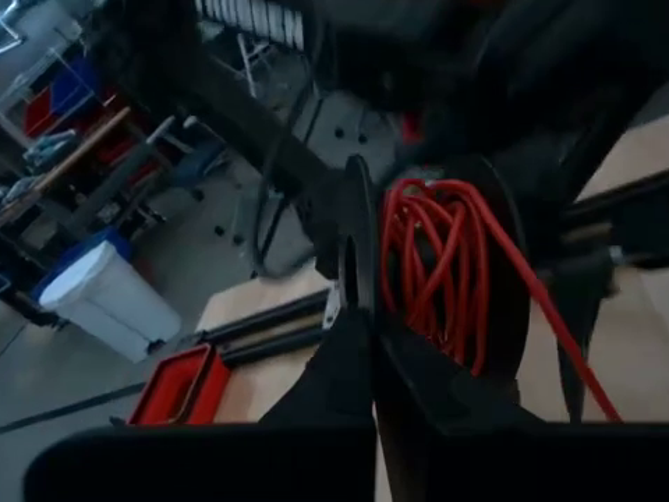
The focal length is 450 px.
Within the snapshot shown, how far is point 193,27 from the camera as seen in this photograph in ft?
1.147

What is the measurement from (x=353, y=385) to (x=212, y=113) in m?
0.371

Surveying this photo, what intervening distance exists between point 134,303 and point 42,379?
4.984 ft

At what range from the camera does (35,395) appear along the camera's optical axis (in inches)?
127.00

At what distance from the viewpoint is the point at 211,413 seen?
0.565 meters

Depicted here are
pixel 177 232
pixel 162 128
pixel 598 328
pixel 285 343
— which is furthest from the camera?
pixel 177 232

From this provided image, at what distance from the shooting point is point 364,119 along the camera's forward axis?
3.267 m

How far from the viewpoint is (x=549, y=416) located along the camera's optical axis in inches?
13.44

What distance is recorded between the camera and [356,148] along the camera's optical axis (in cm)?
298.6

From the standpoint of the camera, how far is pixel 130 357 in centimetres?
266.5

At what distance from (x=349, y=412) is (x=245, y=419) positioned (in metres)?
0.520

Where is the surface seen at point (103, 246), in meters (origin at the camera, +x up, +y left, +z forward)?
(0.025, 1.210, 2.365)

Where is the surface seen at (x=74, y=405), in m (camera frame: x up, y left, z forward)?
(-0.950, 1.602, 2.761)

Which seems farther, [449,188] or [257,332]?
[257,332]

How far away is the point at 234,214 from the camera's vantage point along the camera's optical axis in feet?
11.481

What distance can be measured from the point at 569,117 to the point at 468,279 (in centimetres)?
17.6

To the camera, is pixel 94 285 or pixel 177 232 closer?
pixel 94 285
